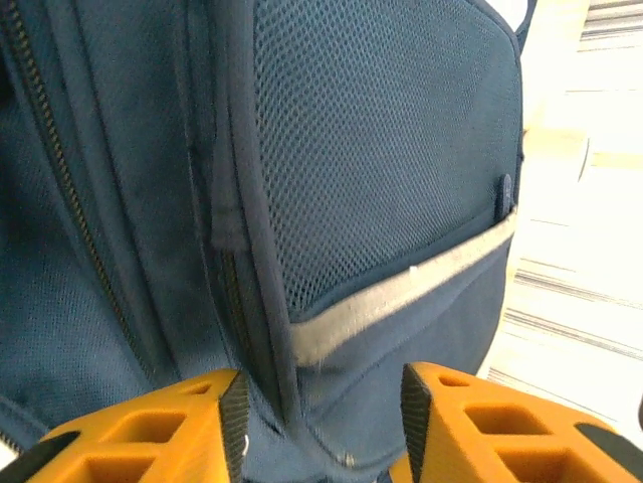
does the surface at [74, 70] sit closer to the lens than the surface at [626, 339] does

yes

What's the depth to the surface at [224, 467]?

7.4 centimeters

Which is more close to camera, the surface at [82, 89] or the surface at [208, 314]?

the surface at [82, 89]

Tell me the distance between the surface at [82, 89] and the surface at [132, 432].

6.3 centimeters

In the actual world, the surface at [626, 339] is how far from the surface at [208, 314]?

73.4 centimeters

Find the depth of the surface at [124, 206].

8.2 centimeters

Work out how far the surface at [124, 206] is from the surface at [224, 467].

5.6 centimeters

Give me the range from the camera to the surface at [132, 432].

6.9 centimeters

